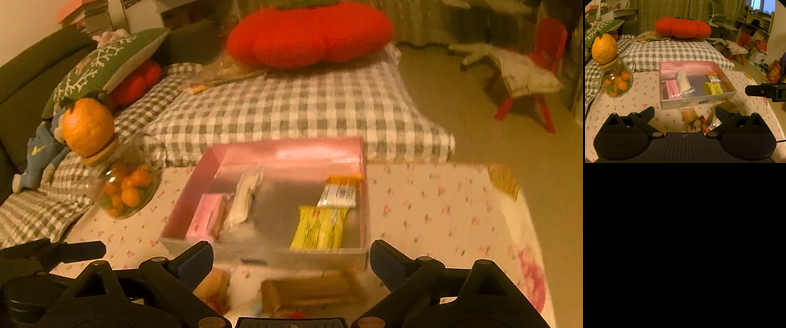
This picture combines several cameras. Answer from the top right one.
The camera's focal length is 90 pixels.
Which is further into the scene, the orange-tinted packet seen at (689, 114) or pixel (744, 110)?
Pixel (744, 110).

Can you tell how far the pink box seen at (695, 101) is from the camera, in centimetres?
26.9 cm.

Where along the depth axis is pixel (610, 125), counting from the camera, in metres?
0.060 m.

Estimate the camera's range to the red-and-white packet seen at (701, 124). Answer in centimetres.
20.5 cm.

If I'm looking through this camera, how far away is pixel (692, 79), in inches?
14.9 in.

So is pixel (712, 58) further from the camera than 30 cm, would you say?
Yes.

